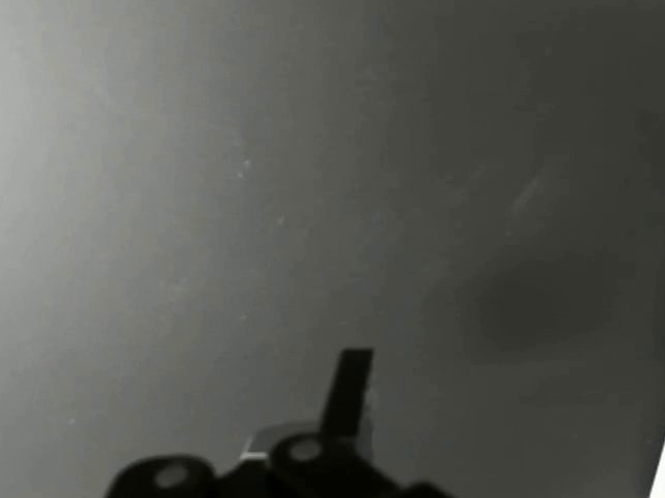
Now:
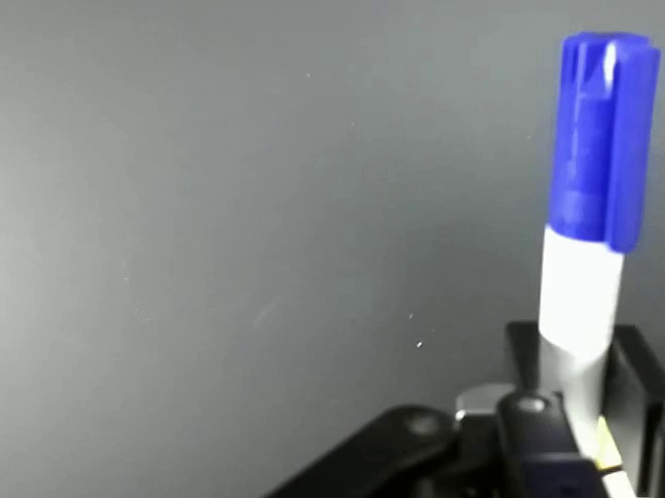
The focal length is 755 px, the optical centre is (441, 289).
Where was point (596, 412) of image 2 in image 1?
moved
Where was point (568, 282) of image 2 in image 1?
moved
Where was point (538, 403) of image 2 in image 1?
on the gripper
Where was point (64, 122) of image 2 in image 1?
out of view
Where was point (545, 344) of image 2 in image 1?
moved
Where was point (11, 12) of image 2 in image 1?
out of view
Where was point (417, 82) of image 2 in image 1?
out of view
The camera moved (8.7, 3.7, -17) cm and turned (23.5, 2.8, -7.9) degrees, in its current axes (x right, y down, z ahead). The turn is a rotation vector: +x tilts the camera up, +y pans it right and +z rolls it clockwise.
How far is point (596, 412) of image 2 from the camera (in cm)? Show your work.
Match in image 1: it moved, so can't triangulate
Depth by eye ≈ 16.3 cm
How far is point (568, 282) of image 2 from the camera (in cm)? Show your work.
Match in image 1: it moved, so can't triangulate
Depth by eye ≈ 15.0 cm
